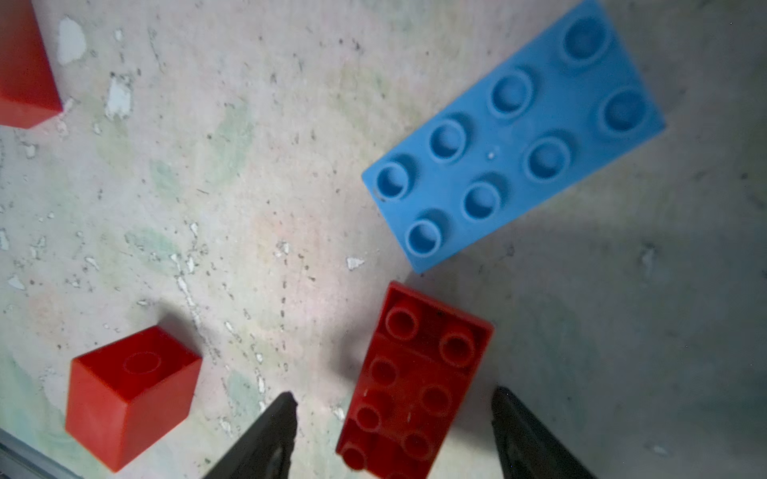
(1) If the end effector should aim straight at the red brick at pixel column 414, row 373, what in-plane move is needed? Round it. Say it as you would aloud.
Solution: Right one centimetre, up two centimetres
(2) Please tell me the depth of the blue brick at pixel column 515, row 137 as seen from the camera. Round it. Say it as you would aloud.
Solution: Six centimetres
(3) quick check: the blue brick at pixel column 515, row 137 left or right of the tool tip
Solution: Right
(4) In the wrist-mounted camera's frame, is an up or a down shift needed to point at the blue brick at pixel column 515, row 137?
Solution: Up
